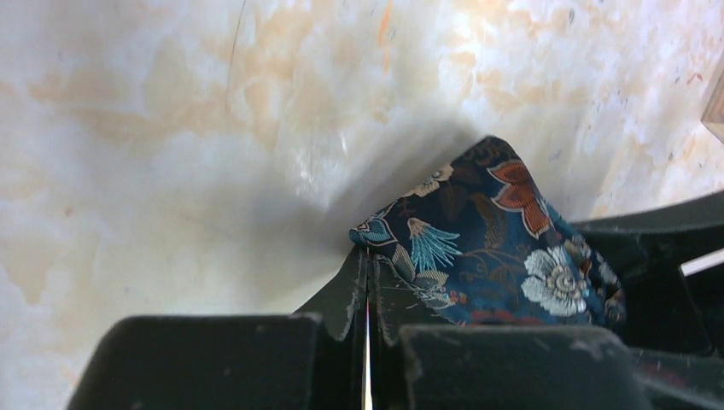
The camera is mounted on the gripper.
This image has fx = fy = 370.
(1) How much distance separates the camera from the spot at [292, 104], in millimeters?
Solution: 121 millimeters.
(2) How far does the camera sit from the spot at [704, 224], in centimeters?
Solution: 15.3 centimeters.
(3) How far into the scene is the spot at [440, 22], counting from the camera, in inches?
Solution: 5.5 inches.
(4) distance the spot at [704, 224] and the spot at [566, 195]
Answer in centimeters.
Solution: 6.8 centimeters.
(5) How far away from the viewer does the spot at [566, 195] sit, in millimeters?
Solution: 215 millimeters.
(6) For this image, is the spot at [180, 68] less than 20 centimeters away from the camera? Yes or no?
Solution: Yes.
